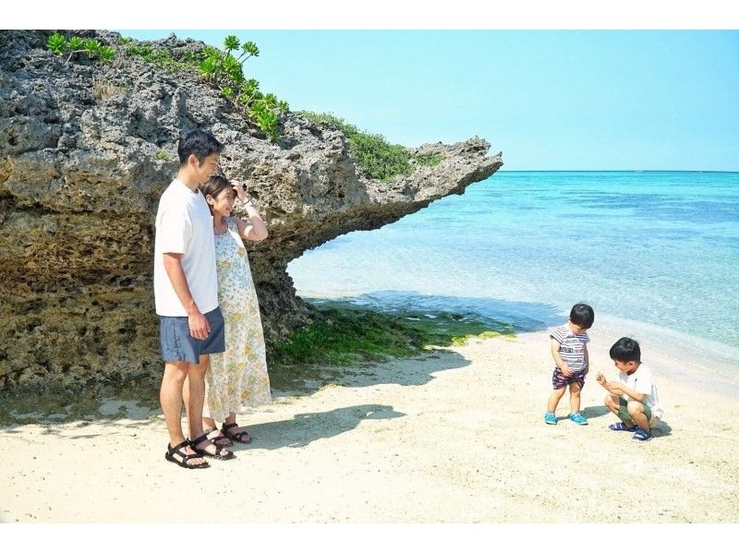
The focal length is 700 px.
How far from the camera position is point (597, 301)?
14016mm

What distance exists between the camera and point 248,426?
605 cm

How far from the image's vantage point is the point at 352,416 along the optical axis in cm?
629

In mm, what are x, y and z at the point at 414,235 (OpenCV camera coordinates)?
(1665, -1493, 26109)

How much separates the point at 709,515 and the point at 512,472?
1311mm

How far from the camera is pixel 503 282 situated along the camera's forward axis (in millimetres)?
15859

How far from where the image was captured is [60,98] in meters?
6.13

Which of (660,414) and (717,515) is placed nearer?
(717,515)

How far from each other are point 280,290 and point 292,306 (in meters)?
0.25

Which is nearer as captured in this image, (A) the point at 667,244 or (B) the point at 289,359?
(B) the point at 289,359

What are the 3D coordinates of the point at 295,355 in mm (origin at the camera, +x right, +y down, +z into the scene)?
(-845, 908, 7988)

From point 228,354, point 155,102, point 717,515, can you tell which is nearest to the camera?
point 717,515

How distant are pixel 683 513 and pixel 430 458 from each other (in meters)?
1.77

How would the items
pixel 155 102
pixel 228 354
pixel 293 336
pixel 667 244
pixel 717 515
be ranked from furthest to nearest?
pixel 667 244 > pixel 293 336 > pixel 155 102 > pixel 228 354 > pixel 717 515

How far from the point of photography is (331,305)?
12.4 meters

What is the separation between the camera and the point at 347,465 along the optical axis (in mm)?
5172

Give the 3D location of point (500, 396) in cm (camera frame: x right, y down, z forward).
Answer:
(133, 123, 716)

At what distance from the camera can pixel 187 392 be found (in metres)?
5.30

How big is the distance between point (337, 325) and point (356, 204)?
2.06 meters

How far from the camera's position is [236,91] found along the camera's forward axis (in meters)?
7.82

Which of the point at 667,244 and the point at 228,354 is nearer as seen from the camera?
the point at 228,354

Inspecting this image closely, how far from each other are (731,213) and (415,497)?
1448 inches

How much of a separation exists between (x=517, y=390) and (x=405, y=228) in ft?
71.1
